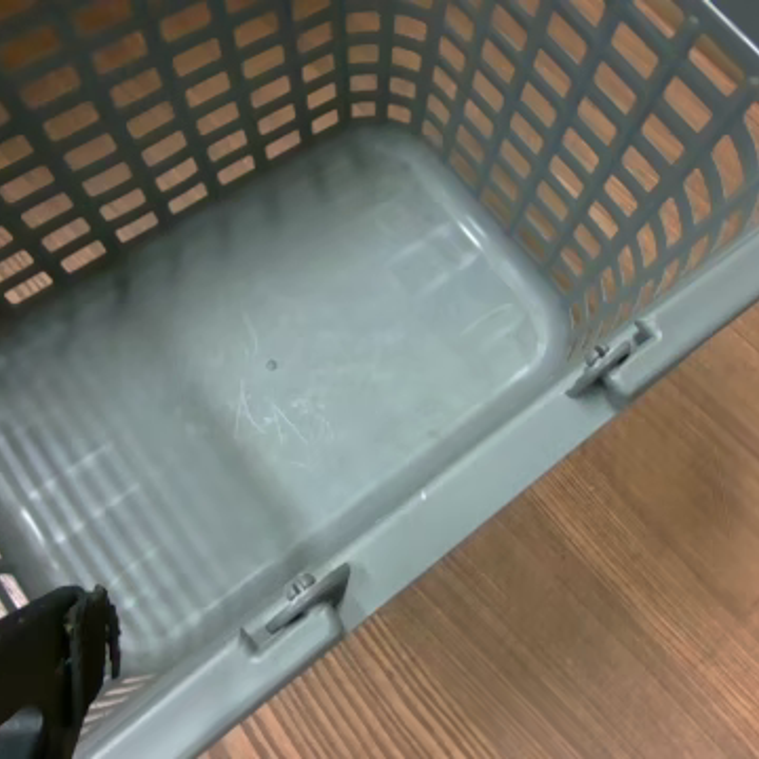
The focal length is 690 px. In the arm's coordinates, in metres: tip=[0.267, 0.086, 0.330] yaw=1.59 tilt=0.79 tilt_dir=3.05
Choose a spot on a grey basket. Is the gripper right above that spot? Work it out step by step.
Grey basket: pixel (235, 393)
Where the gripper would land: (377, 617)
Gap right in the picture ≈ -0.093 m
Gap up in the picture ≈ 0.132 m
Picture right, in the arm's axes = (cos(yaw), sin(yaw)) = (cos(1.59), sin(1.59)) = (-0.019, 1.000)
Picture up, in the arm's axes = (-sin(yaw), cos(yaw)) = (-1.000, -0.019)
Move = gap right × picture right + gap up × picture up = -0.093 × (-0.019, 1.000) + 0.132 × (-1.000, -0.019) = (-0.130, -0.096) m
New position = tip + move = (0.267, 0.086) + (-0.130, -0.096) = (0.137, -0.010) m
Distance to move = √((-0.130)² + (-0.096)²) = 0.162 m
Lined up (within 0.02 m)? 0.162 ≥ 0.02, so no
